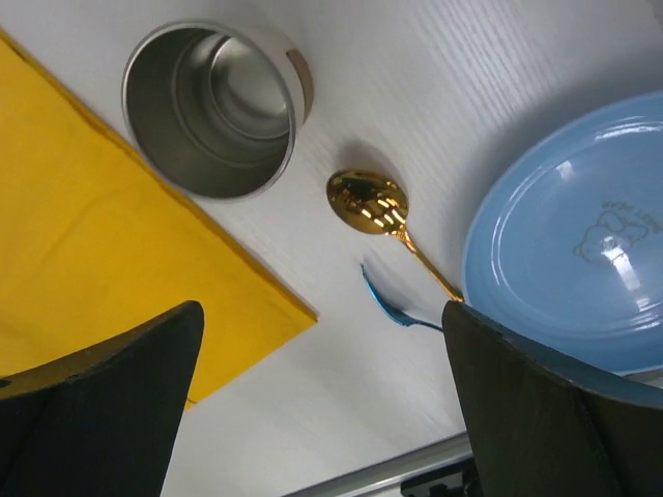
more remote of the blue plate at (580, 249) and the surface at (127, 332) = blue plate at (580, 249)
camera-nearest of the cup at (212, 109) and the surface at (29, 292) = cup at (212, 109)
camera-to-surface at (12, 359) distance (metres) = 0.412
depth to the blue utensil at (388, 305) (metres) = 0.319
the gold spoon at (368, 200) depth estimate (metres) = 0.250
the surface at (490, 109) depth (metres) = 0.235
the surface at (521, 53) distance from lens (metres) = 0.218
